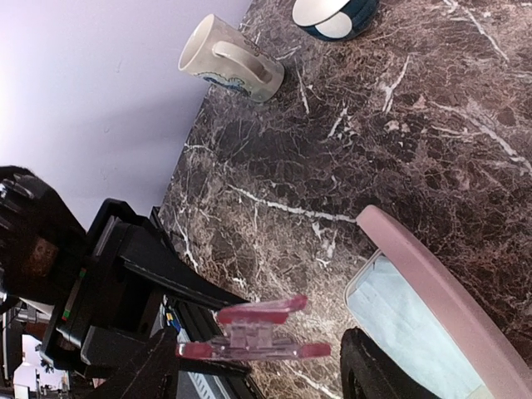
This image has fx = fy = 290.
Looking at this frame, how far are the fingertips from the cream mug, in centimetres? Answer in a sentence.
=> The distance from the fingertips to the cream mug is 33.7 centimeters.
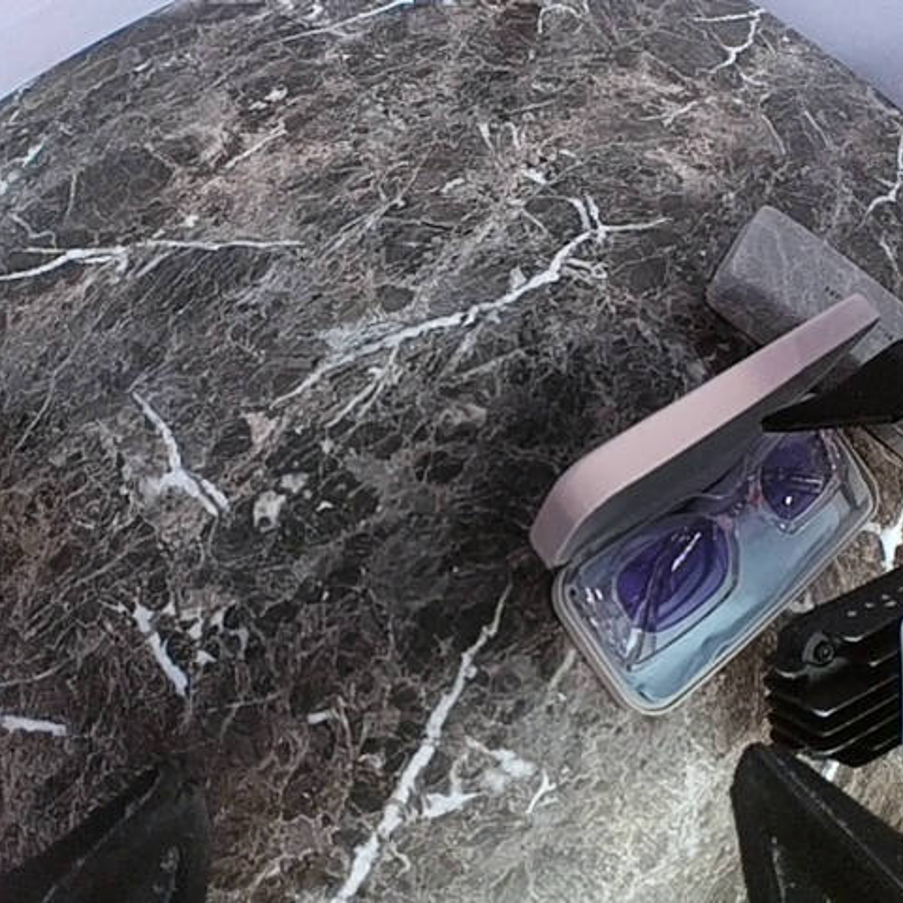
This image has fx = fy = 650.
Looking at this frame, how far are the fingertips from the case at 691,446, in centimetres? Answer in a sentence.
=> The distance from the fingertips to the case at 691,446 is 12.6 centimeters.
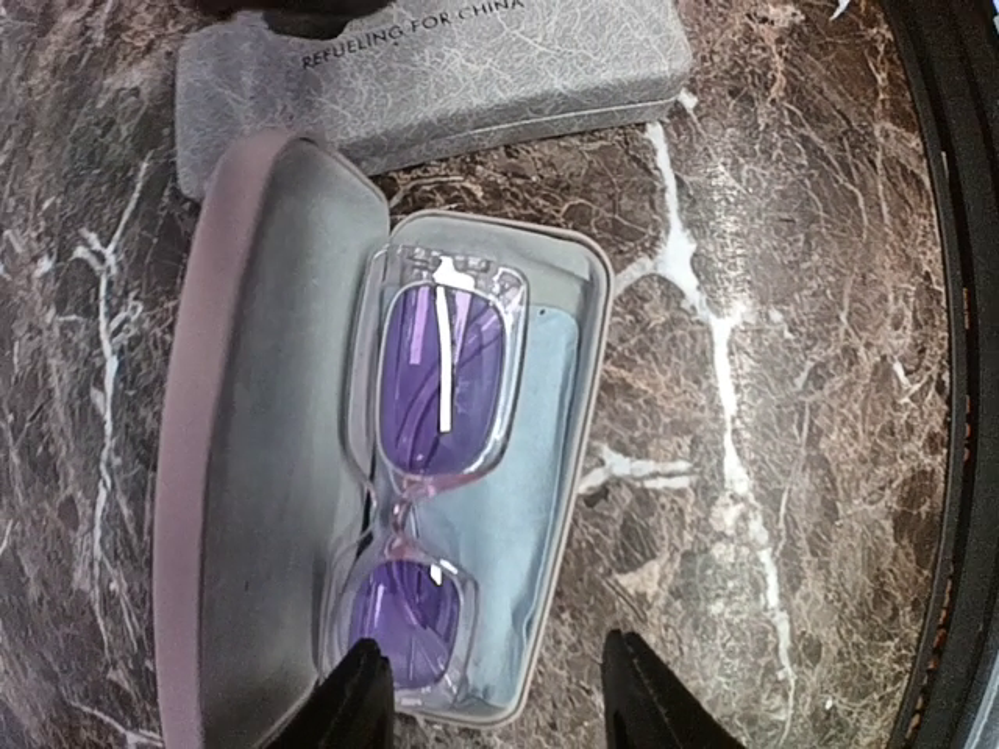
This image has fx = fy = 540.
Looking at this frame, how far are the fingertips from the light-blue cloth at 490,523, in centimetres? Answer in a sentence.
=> The distance from the fingertips to the light-blue cloth is 7.0 centimeters.
